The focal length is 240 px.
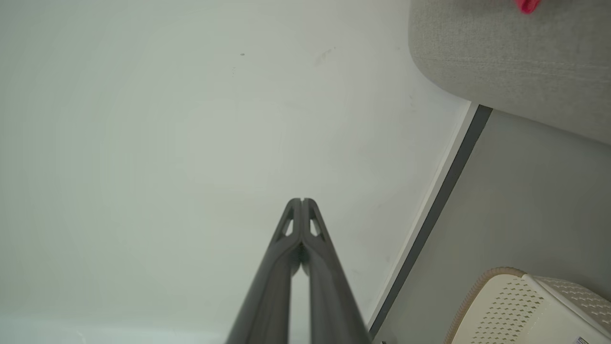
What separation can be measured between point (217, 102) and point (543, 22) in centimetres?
51.9

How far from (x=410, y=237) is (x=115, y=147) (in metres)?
0.846

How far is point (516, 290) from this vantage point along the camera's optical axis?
36.4cm

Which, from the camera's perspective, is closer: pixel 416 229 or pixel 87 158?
pixel 87 158

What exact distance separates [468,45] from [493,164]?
0.444 metres

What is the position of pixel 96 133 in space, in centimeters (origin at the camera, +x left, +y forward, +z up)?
(48.4, 52.6, 13.5)

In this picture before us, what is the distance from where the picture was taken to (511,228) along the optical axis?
0.489m

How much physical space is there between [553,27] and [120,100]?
2.228ft

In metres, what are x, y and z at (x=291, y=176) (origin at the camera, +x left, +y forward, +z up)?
(0.033, 0.611, 0.039)

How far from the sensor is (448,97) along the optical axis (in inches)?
20.93

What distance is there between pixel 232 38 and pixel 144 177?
40.1 cm

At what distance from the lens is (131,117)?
0.517 metres

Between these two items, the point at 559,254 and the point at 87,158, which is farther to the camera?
the point at 87,158

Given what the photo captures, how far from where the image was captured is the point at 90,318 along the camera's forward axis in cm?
83.4

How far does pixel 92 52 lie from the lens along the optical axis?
0.447 metres

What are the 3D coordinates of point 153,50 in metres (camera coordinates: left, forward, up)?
(0.304, 0.457, 0.284)

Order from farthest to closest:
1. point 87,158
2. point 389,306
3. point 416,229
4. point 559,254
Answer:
point 389,306 > point 416,229 > point 87,158 > point 559,254

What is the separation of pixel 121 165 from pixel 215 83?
32.0 centimetres

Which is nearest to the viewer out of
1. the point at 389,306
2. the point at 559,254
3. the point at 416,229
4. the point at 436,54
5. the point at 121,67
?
the point at 436,54

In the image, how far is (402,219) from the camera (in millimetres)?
696

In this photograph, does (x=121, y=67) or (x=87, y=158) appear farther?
(x=87, y=158)

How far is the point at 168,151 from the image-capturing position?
1.843 ft

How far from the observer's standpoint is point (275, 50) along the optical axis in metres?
0.471
